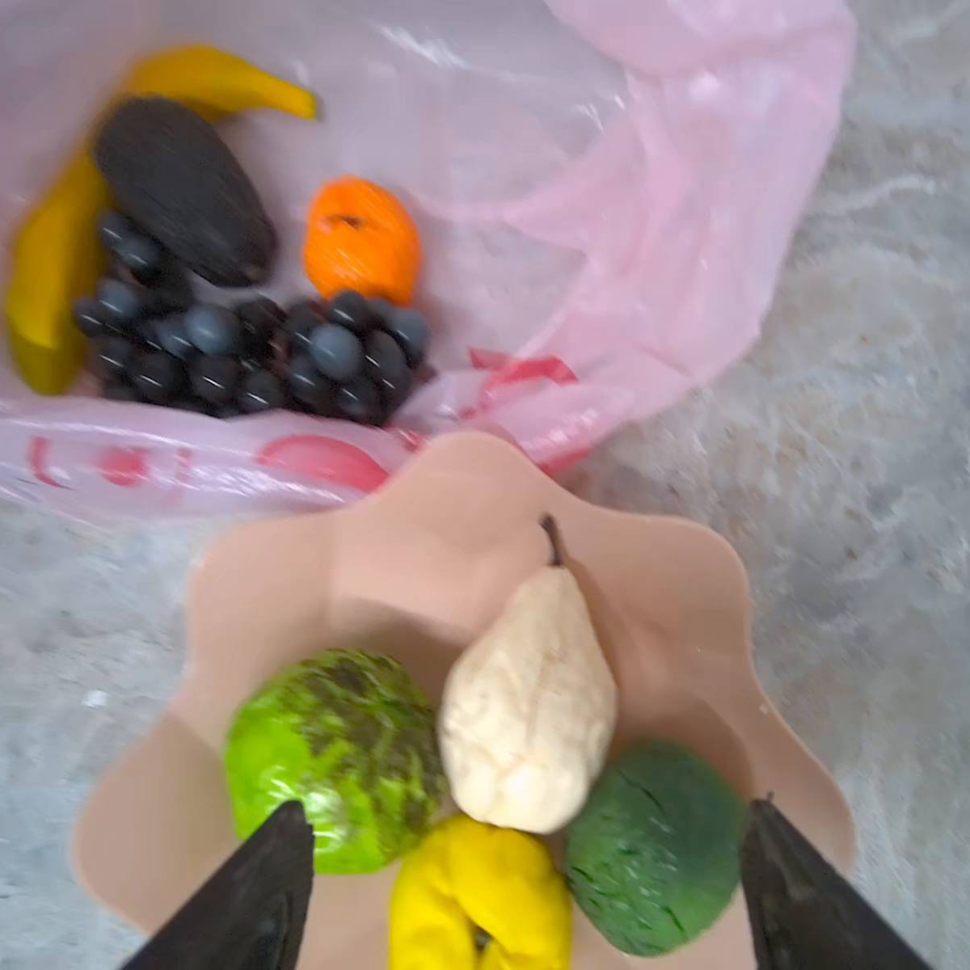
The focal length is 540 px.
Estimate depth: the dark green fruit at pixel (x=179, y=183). 0.238 meters.
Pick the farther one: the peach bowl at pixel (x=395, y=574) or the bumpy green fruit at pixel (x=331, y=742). The peach bowl.
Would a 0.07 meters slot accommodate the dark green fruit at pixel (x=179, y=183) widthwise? Yes.
